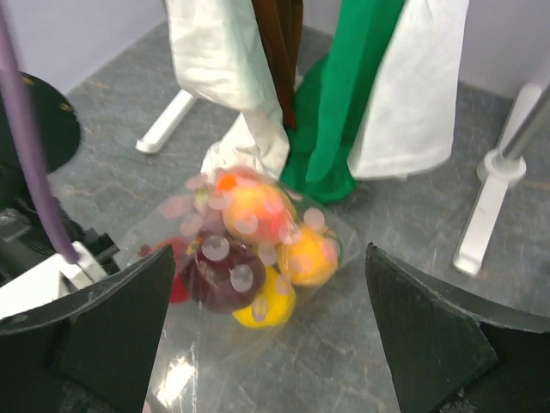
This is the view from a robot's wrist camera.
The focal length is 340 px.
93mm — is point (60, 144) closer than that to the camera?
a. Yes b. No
b. No
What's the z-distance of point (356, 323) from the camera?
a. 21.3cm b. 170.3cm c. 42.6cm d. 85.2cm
c. 42.6cm
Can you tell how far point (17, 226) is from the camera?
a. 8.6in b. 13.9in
a. 8.6in
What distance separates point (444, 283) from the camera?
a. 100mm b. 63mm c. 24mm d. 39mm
a. 100mm
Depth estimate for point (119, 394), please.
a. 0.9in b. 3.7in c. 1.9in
b. 3.7in
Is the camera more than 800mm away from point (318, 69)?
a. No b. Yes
a. No
